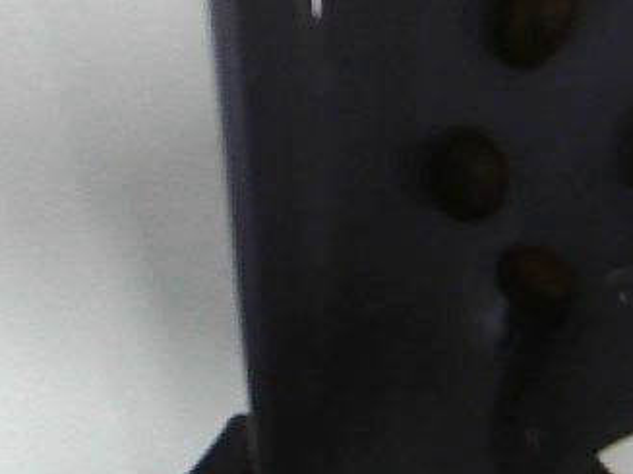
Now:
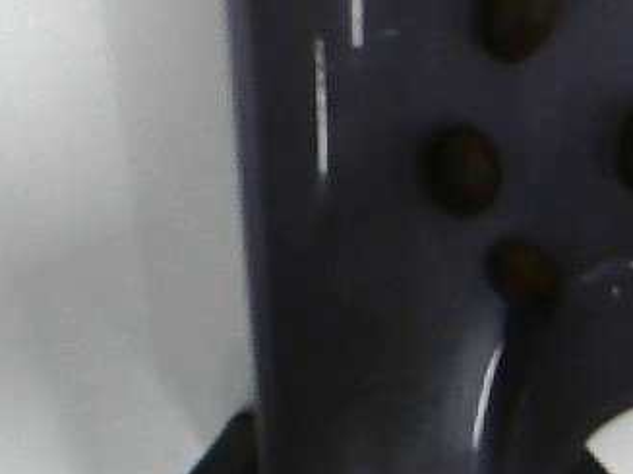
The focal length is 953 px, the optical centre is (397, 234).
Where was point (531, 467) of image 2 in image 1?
on the gripper
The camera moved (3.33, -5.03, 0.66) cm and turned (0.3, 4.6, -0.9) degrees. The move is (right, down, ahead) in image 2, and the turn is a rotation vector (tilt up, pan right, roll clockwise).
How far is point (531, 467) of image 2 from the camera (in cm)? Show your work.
Match in image 1: it moves with the camera, so can't triangulate
Depth ≈ 10.8 cm
